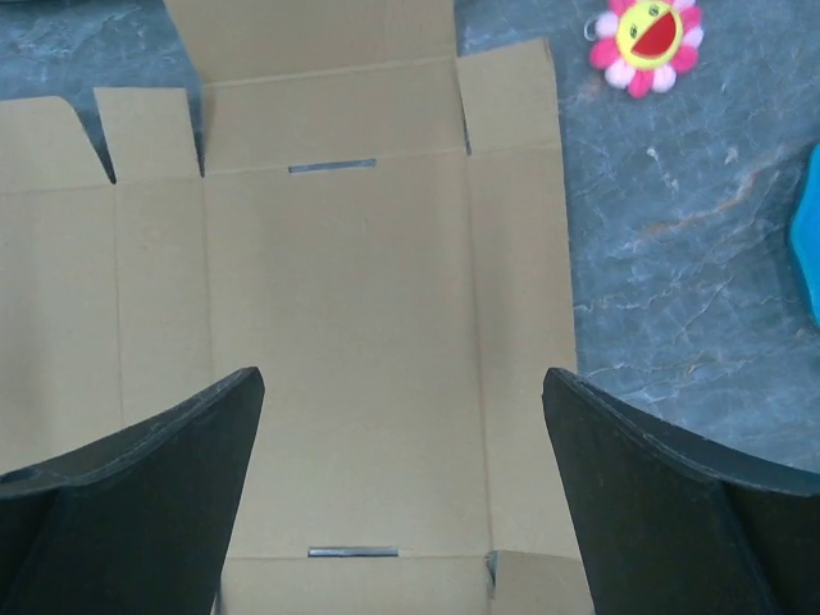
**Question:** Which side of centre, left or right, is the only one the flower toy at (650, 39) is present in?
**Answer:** Right

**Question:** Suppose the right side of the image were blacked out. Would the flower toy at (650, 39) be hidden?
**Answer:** Yes

